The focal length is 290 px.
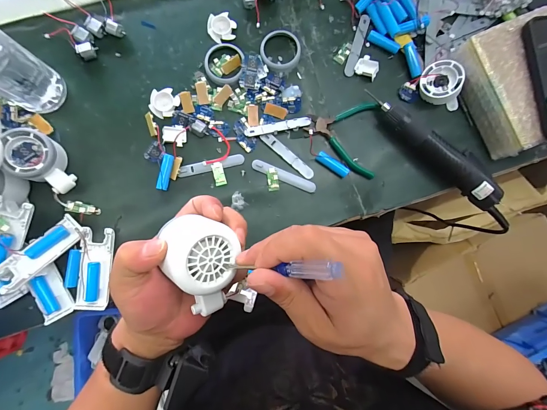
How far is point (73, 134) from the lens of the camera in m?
0.40

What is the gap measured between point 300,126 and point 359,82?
0.375 ft

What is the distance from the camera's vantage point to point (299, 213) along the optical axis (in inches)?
16.08

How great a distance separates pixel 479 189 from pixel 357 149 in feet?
0.55

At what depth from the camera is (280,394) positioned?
11.00 inches

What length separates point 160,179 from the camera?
1.282 ft

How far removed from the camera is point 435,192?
42.4 centimetres

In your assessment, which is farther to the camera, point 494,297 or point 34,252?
point 494,297

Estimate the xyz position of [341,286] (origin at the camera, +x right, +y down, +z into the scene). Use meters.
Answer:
(0.041, 0.049, 0.171)

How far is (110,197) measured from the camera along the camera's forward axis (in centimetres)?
39.5

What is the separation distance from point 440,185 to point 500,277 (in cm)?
67.6

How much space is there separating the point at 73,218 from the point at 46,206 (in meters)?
0.04

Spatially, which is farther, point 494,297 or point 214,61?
point 494,297

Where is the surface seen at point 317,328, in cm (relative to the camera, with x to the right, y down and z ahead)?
(2.9, 8.1, 18.8)

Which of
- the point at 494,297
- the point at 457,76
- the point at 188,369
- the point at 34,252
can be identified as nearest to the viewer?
the point at 188,369

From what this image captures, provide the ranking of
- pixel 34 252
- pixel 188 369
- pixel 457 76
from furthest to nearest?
pixel 457 76
pixel 34 252
pixel 188 369

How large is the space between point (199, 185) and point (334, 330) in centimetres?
28.2

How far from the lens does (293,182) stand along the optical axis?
409 millimetres

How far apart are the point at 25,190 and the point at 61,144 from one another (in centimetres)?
7.5

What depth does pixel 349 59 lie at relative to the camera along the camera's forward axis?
1.388 ft

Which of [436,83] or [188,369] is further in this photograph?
[436,83]

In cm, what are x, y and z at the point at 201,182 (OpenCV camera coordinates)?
(-10.1, -3.1, 40.3)

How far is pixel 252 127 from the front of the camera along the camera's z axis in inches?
15.95
